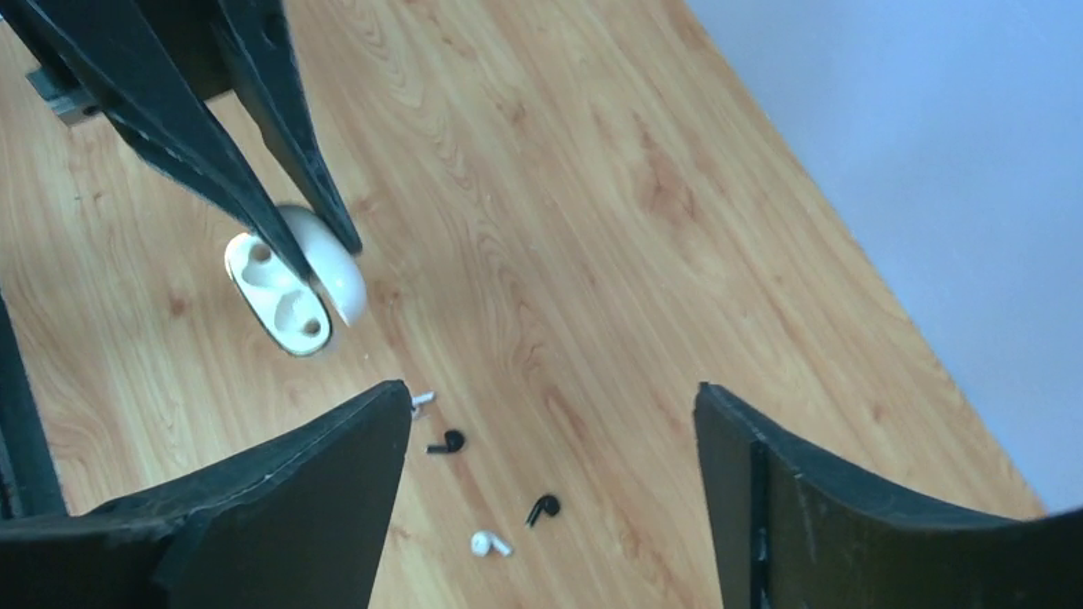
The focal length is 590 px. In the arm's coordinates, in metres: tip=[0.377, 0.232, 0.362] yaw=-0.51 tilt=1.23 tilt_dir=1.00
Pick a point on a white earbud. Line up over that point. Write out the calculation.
White earbud: at (484, 540)
Where the gripper would land: (498, 496)
Offset right in the picture ≈ -0.010 m
Offset up in the picture ≈ -0.033 m
Picture right, in the arm's axes = (cos(yaw), sin(yaw)) = (cos(-0.51), sin(-0.51)) = (0.873, -0.488)
Picture up, in the arm's axes = (-sin(yaw), cos(yaw)) = (0.488, 0.873)
Move = offset right · picture right + offset up · picture up = -0.010 · (0.873, -0.488) + (-0.033) · (0.488, 0.873) = (-0.025, -0.024) m
New position = tip + move = (0.377, 0.232) + (-0.025, -0.024) = (0.352, 0.208) m
Distance to move = √((-0.025)² + (-0.024)²) = 0.035 m
Already lined up (within 0.02 m)? 0.035 ≥ 0.02, so no
